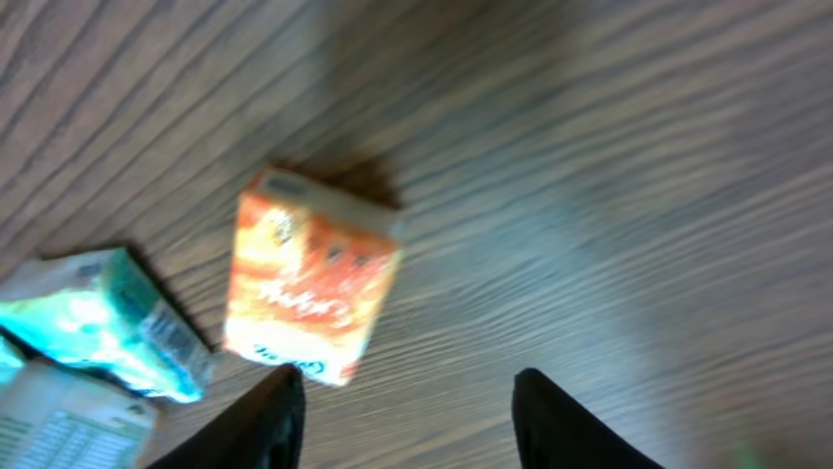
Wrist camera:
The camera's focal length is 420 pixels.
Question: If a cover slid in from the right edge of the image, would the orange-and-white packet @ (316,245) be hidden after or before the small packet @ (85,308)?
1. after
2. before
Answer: 2.

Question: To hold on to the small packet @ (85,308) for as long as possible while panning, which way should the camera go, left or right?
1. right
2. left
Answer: 2.

